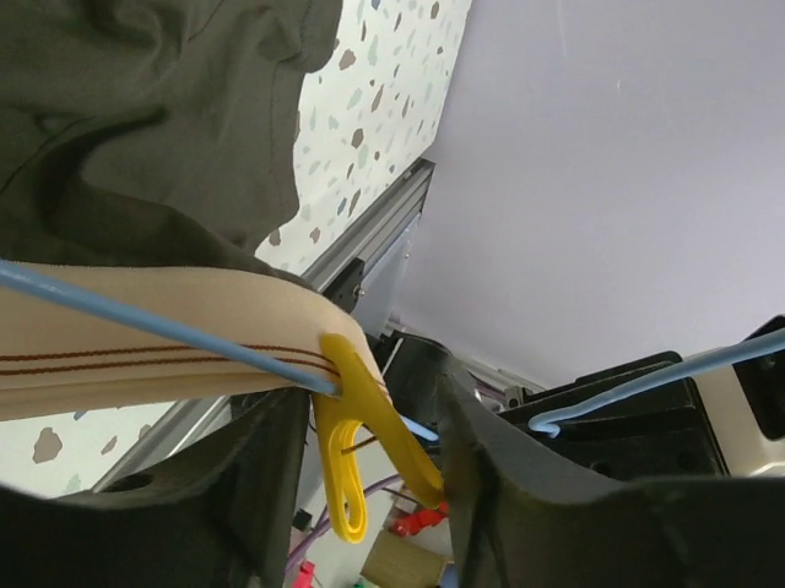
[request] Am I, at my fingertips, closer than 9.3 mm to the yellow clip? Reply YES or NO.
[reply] NO
